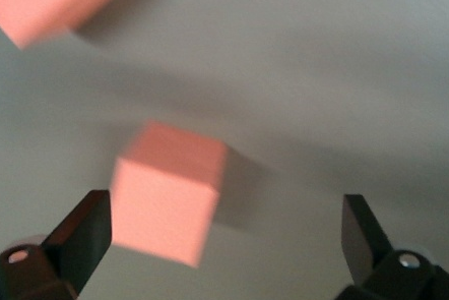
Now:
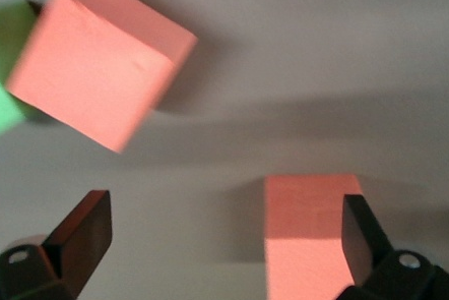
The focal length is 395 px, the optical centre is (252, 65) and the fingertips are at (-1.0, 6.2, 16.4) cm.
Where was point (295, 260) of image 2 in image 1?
[144, 188]
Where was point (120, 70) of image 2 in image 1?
out of view
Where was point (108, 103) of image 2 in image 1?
out of view
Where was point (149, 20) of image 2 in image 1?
out of view
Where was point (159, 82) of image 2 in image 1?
out of view
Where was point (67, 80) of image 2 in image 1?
out of view
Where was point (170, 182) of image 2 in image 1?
[60, 96]
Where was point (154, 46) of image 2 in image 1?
out of view
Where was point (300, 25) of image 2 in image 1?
[218, 0]
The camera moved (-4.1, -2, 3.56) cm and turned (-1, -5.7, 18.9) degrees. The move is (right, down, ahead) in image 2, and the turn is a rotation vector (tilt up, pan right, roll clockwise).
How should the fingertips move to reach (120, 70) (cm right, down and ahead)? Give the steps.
Match in image 1: out of view, so can't triangulate
Depth by eye ≈ 18.8 cm
Right of the camera = (x − centre x) × depth / focal length = (120 − 252) × 18.8 / 395 = -6.3 cm
Down from the camera = (y − centre y) × depth / focal length = (70 − 65) × 18.8 / 395 = 0.2 cm
From the fingertips = (right, down, depth) − fingertips = (-6.3, 0.2, 18.8) − (-1.0, 6.2, 16.4) = (-5.3, -6.0, 2.4) cm
If I closed now, would that point be between the fingertips? no
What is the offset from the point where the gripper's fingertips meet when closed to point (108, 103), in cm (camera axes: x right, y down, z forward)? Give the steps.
Match in image 1: out of view, so can't triangulate
Depth by eye ≈ 19.3 cm
Right of the camera = (x − centre x) × depth / focal length = (108 − 252) × 19.3 / 395 = -7.0 cm
Down from the camera = (y − centre y) × depth / focal length = (103 − 65) × 19.3 / 395 = 1.9 cm
From the fingertips = (right, down, depth) − fingertips = (-7.0, 1.9, 19.3) − (-1.0, 6.2, 16.4) = (-6.0, -4.3, 2.9) cm
If I closed now, would that point be between the fingertips? no
